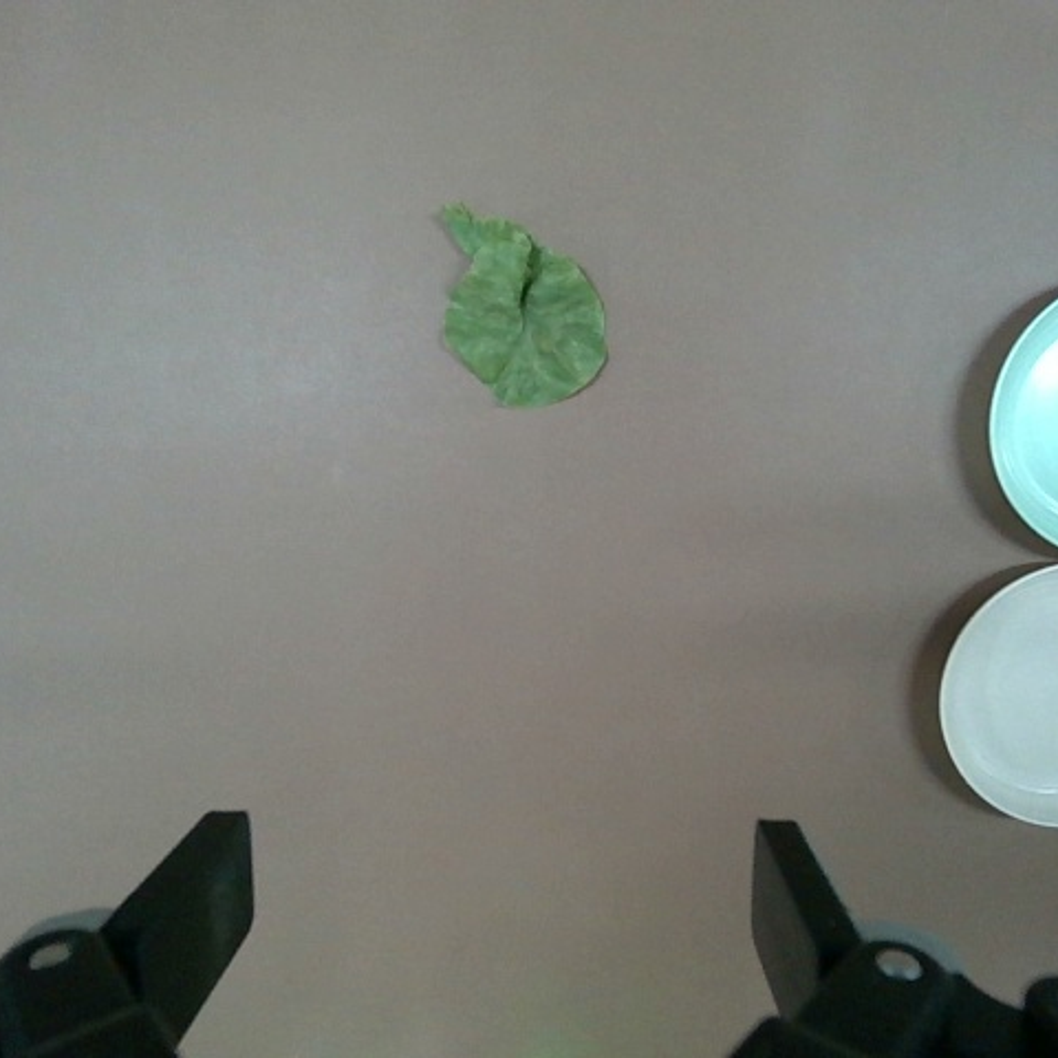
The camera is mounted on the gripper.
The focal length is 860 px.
Looking at the picture, what's the actual width of the crinkled green lettuce? Answer: 10.7 centimeters
What is the depth value of the crinkled green lettuce? Answer: 58.9 centimeters
